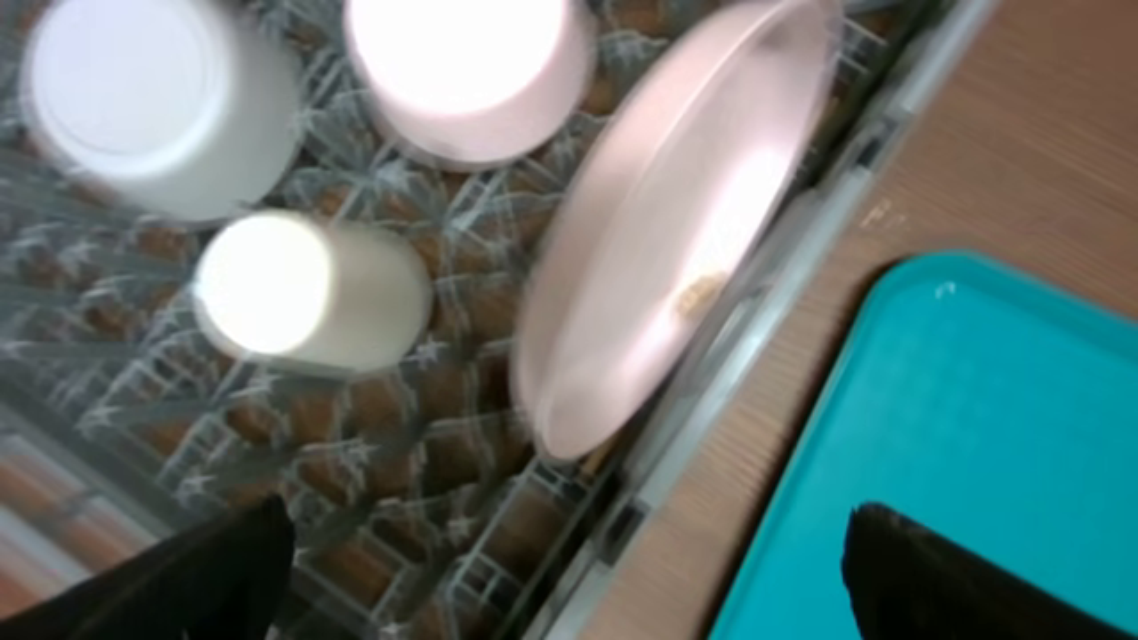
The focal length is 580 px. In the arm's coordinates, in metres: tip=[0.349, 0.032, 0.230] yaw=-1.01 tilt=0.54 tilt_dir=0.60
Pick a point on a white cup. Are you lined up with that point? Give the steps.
White cup: pixel (310, 290)
Where the gripper would land: (575, 437)
Error right in the picture ≈ -0.102 m
Error up in the picture ≈ 0.055 m
Picture right, in the arm's axes = (cos(yaw), sin(yaw)) = (cos(-1.01), sin(-1.01)) = (0.532, -0.847)
Picture up, in the arm's axes = (-sin(yaw), cos(yaw)) = (0.847, 0.532)
Move = error right * picture right + error up * picture up = -0.102 * (0.532, -0.847) + 0.055 * (0.847, 0.532) = (-0.008, 0.116) m
New position = tip + move = (0.349, 0.032) + (-0.008, 0.116) = (0.341, 0.148) m
Length of the move = sqrt((-0.008)^2 + 0.116^2) = 0.116 m
Lined up (within 0.02 m)? 0.116 >= 0.02, so no
